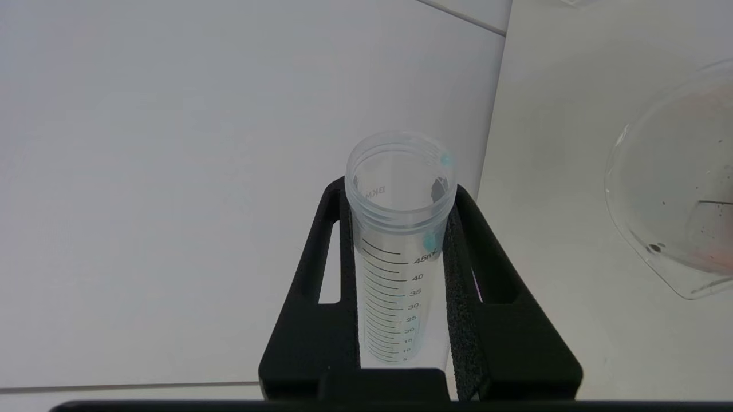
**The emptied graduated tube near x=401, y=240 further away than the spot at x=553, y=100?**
no

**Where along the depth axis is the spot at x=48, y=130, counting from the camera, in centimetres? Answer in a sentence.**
The distance between the lens and the spot at x=48, y=130 is 27 centimetres.

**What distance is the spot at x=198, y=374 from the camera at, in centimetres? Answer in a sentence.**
The spot at x=198, y=374 lies at roughly 32 centimetres from the camera.

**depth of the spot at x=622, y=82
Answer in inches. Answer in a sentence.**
From the lens, the spot at x=622, y=82 is about 12 inches away.

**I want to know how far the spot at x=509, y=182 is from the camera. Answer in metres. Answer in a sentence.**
The distance between the lens and the spot at x=509, y=182 is 0.40 metres.

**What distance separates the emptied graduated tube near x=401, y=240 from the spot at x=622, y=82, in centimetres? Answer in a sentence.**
The distance from the emptied graduated tube near x=401, y=240 to the spot at x=622, y=82 is 29 centimetres.

